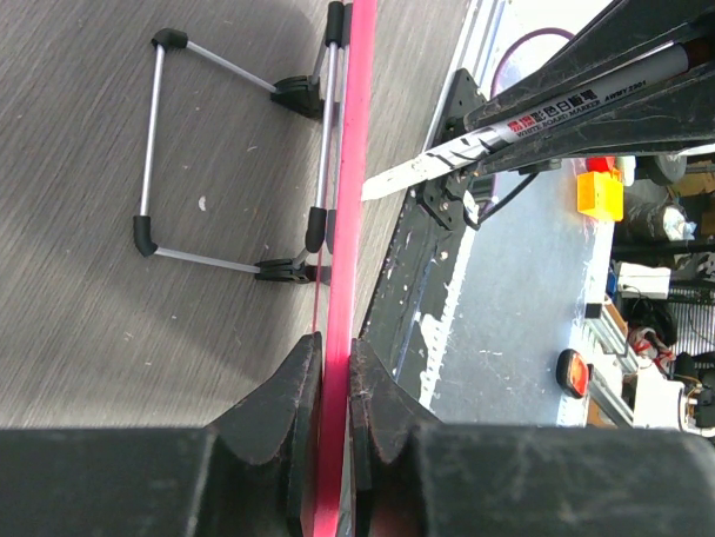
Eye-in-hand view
- Tell me how far the end effector's fingertips are from the marker at (667, 64). In m, please. Leave out the unit.
= 0.137
